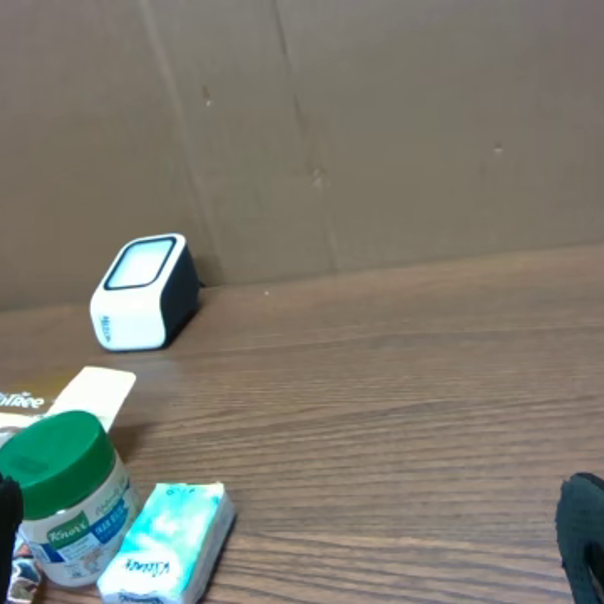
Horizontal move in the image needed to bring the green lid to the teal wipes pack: right.
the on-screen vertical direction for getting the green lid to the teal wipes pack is down
